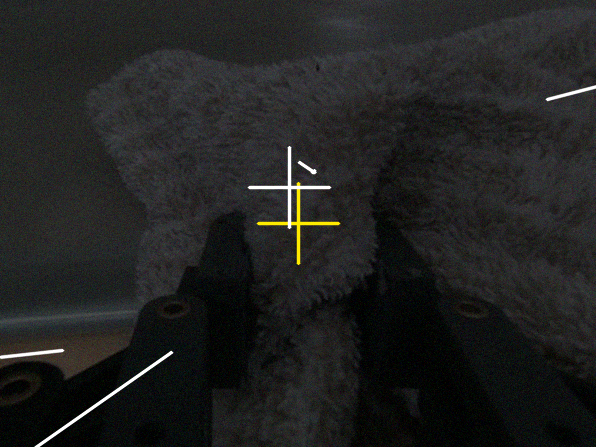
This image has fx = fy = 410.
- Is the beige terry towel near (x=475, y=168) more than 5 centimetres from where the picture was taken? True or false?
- true
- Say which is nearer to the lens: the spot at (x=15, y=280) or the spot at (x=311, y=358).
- the spot at (x=311, y=358)
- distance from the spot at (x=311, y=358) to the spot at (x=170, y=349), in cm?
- approx. 3.0 centimetres
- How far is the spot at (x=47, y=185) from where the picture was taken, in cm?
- approx. 15.7 centimetres
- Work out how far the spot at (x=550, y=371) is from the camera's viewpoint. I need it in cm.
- approx. 5.9 centimetres
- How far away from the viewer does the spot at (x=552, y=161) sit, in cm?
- approx. 10.7 centimetres
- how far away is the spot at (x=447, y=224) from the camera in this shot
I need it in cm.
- approx. 10.2 centimetres
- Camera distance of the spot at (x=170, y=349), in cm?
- approx. 5.9 centimetres
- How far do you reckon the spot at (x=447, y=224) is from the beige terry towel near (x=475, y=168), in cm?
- approx. 1.7 centimetres
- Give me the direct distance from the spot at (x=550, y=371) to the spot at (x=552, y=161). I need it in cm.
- approx. 6.7 centimetres
